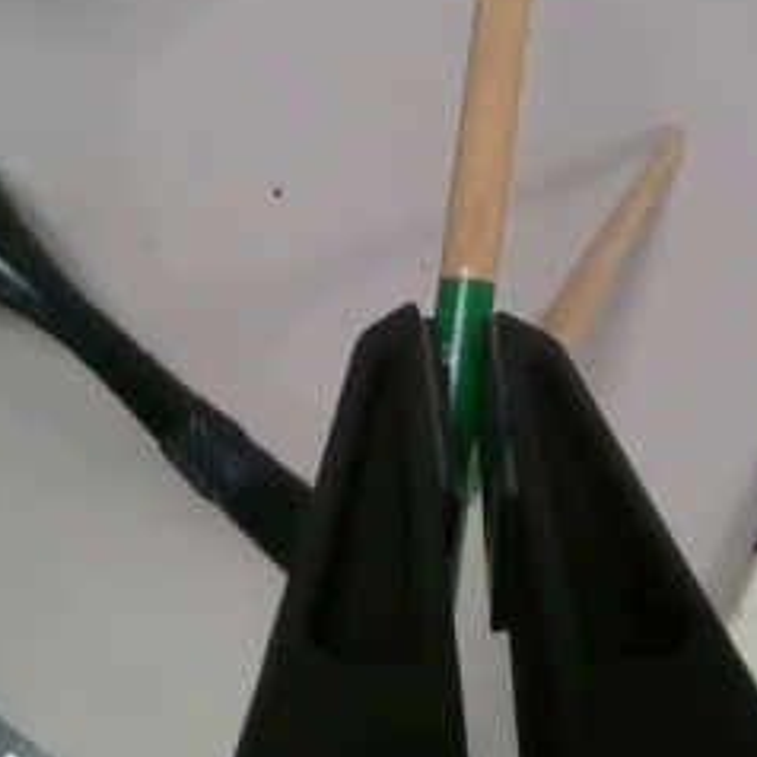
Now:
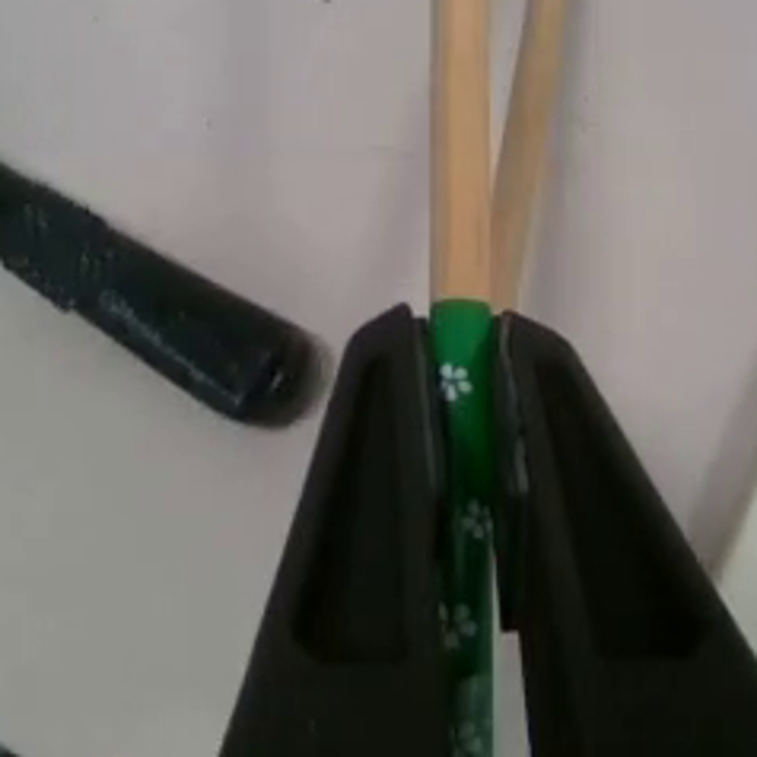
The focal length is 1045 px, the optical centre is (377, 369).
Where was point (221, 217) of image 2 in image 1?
[324, 423]
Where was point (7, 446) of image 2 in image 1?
[147, 582]
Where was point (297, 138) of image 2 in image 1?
hidden
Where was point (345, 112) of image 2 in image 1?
hidden
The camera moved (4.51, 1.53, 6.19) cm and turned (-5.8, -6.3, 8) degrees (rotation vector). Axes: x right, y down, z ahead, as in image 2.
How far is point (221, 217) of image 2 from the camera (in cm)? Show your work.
Match in image 1: (324, 423)
Lens distortion: small
Without the rotation = (324, 423) rotated by (5.8, 6.3, -8) degrees = (439, 316)
Parallax in x = 439 - 221 = 218 px
Pixels from centre = 439 - 377 = 62 px
Depth = (focal length × move right - pixels from centre × move ahead) / parallax = (1045 × 4.51 - 62 × 6.19) / 218 = (4712.95 - 383.78) / 218 = 4329.17 / 218 = 19.9 cm
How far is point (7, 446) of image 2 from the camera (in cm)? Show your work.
Match in image 1: (147, 582)
Lens distortion: small
Without the rotation = (147, 582) rotated by (5.8, 6.3, -8) degrees = (291, 492)
Parallax in x = 291 - 7 = 284 px
Pixels from centre = 291 - 377 = -86 px
Depth = (focal length × move right - pixels from centre × move ahead) / parallax = (1045 × 4.51 - (-86) × 6.19) / 284 = (4712.95 - (-532.34)) / 284 = 5245.29 / 284 = 18.5 cm
